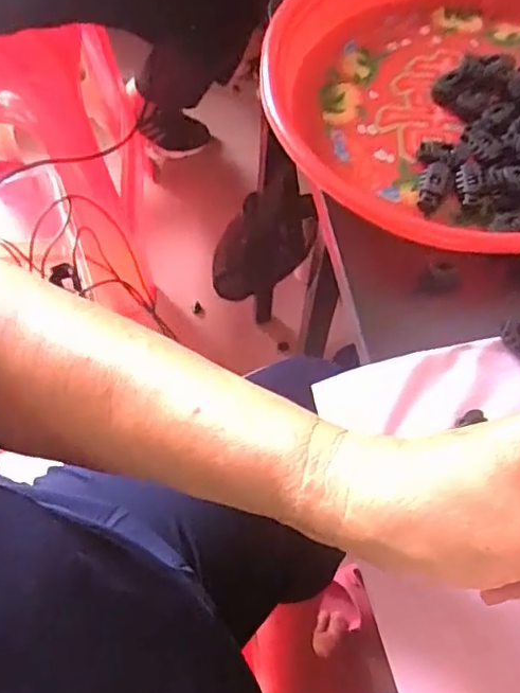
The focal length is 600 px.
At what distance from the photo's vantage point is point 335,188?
1.130 feet

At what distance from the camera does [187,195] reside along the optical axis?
146.9 centimetres

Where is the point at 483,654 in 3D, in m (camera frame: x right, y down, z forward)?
(0.092, 0.126, 0.226)

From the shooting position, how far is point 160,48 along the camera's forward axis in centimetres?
113.4

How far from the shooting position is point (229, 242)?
0.963m

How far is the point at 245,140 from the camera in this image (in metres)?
1.622

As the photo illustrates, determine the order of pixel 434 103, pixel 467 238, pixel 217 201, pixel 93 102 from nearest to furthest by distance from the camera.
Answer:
pixel 467 238, pixel 434 103, pixel 93 102, pixel 217 201

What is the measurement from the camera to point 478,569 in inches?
7.16

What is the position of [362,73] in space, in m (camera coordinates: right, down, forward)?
(0.064, -0.164, 0.411)

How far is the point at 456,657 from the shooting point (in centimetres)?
22.7

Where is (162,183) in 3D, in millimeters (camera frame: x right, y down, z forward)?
(-226, -359, 1478)

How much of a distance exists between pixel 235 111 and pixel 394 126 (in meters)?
1.252

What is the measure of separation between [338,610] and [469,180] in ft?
2.429

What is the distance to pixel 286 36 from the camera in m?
0.405

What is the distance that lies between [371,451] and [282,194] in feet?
2.437

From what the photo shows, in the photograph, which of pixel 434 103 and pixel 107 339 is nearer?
pixel 107 339

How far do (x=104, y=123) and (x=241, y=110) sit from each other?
0.364m

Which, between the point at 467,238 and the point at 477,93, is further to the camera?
the point at 477,93

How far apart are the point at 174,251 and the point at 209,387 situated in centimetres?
122.7

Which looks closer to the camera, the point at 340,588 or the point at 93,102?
the point at 340,588

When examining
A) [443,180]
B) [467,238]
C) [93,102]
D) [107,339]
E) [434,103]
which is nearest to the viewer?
[107,339]

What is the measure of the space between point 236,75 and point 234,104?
0.217ft

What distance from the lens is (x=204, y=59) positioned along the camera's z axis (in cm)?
118.5
